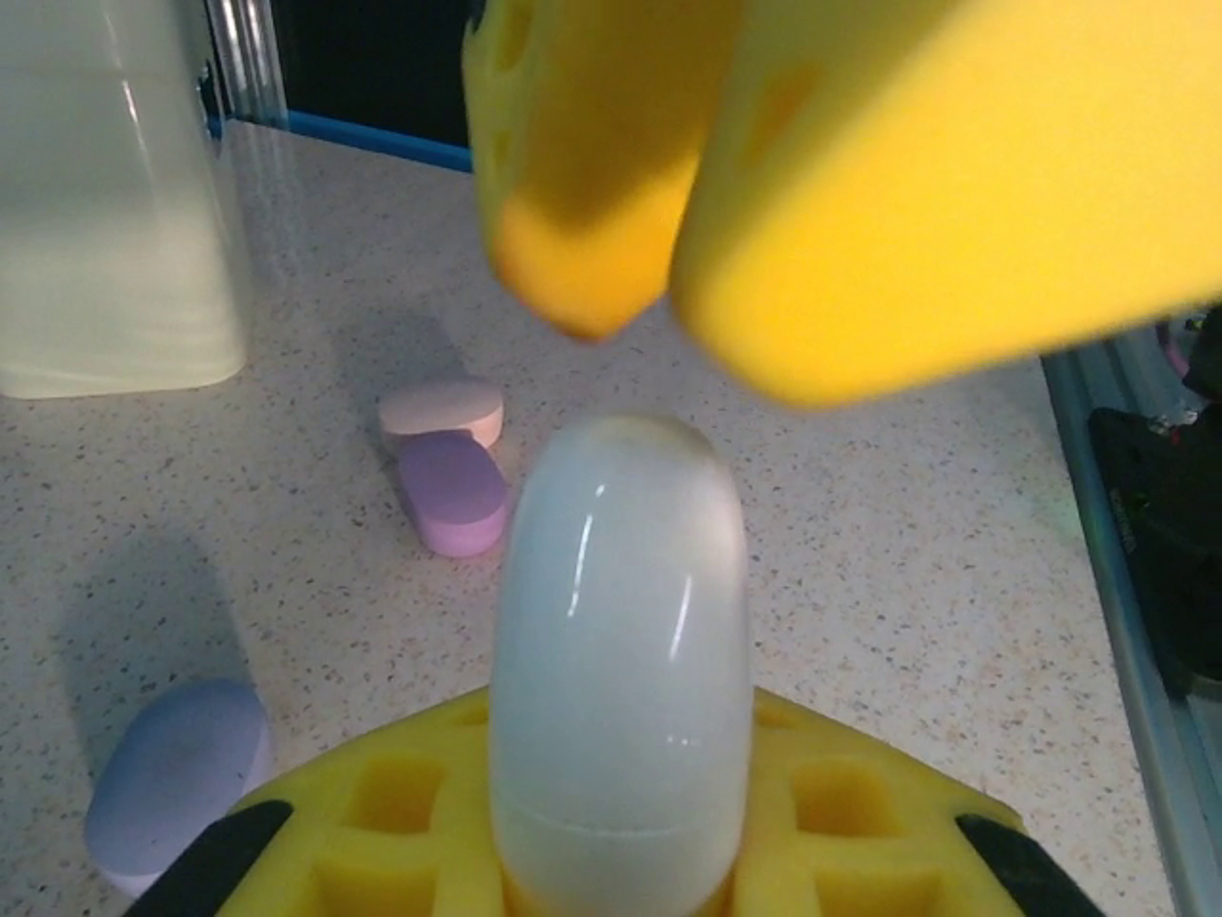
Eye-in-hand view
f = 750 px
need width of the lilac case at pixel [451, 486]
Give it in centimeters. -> 4.2 cm
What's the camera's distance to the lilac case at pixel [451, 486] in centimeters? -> 30.8 cm
